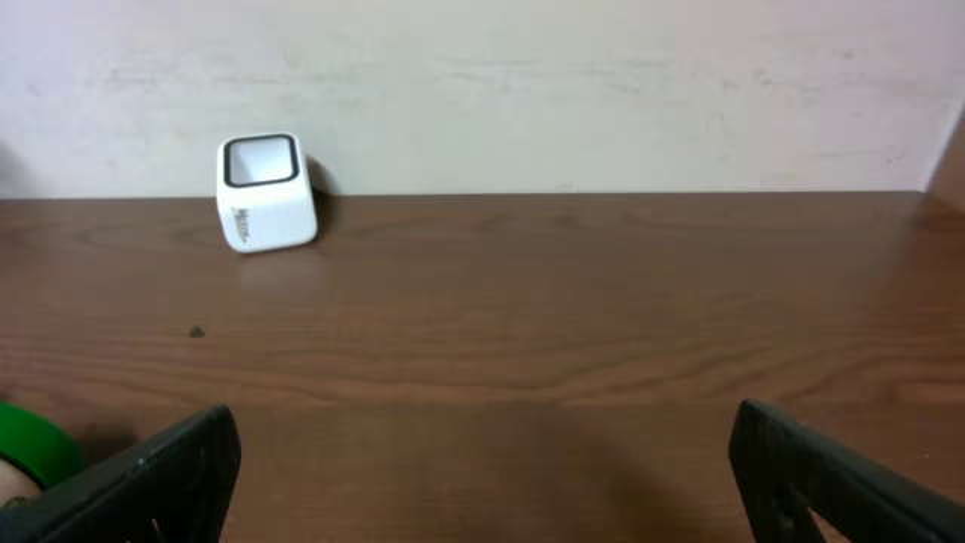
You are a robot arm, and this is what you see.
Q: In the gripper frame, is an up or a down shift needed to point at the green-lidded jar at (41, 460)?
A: down
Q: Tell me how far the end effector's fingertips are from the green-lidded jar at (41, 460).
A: roughly 25.8 cm
